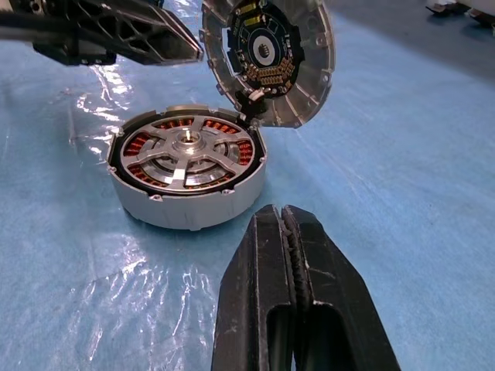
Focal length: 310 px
After mirroring the image top-to-bottom, which would appear higher, the lid or the motor housing? -> the motor housing
If I want to set a napkin beside the lid on the side away from the spoked rotor, which side of the lid is that in the image, right or left? -> right
Taking image rows numbered from the bottom, is the row of the lid minus the row of the spoked rotor positive or negative? -> positive
Suppose the picture is reflected across a vertical line. Would the lid then sit to the left or right of the motor housing? -> left
